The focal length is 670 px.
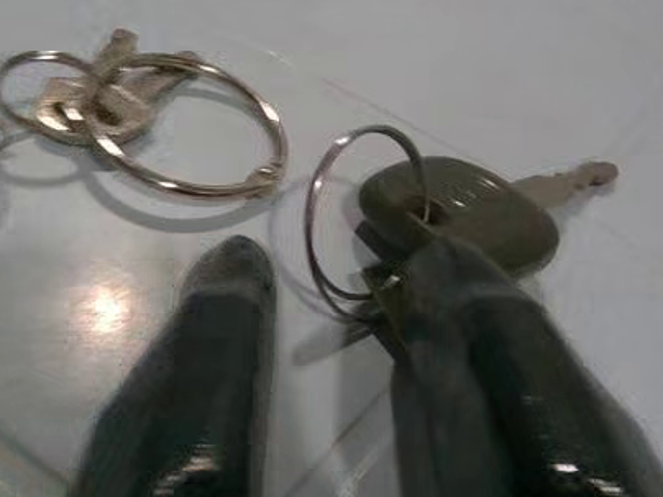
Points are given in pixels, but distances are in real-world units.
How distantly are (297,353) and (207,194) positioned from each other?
3.5 cm

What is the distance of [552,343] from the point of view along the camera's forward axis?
75 mm

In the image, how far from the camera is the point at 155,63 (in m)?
0.136

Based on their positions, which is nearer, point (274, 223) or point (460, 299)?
point (460, 299)

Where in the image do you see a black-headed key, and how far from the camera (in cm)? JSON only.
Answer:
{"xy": [463, 212], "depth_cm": 13.0}

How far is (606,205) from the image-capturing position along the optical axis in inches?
6.15

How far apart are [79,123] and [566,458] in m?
0.098

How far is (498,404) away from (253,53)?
0.370 feet

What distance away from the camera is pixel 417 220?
124 millimetres

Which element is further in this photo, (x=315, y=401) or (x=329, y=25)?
(x=329, y=25)

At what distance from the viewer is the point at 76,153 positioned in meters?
0.121

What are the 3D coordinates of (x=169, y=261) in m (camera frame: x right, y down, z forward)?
(-0.028, 0.002, 0.112)

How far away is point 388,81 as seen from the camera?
0.541 ft

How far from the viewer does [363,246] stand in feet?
0.413

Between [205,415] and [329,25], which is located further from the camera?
[329,25]

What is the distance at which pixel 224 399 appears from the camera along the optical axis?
0.070m

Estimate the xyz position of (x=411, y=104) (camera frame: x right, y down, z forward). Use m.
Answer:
(0.019, -0.035, 0.160)
